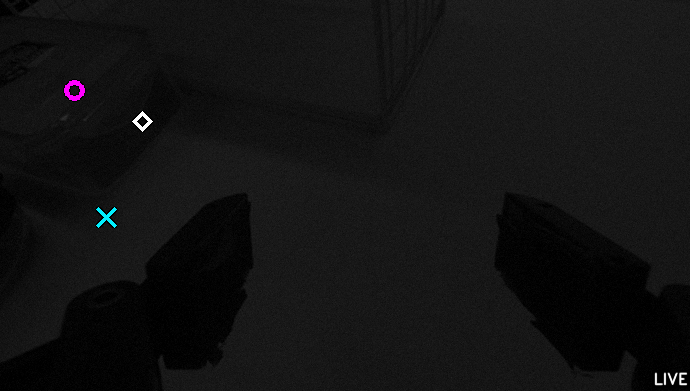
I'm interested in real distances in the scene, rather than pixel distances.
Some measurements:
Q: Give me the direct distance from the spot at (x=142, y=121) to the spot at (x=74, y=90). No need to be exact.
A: 4 centimetres.
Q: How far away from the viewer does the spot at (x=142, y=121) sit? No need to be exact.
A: 26 centimetres.
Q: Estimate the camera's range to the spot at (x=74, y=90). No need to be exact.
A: 23 centimetres.
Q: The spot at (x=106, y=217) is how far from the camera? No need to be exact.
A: 26 centimetres.
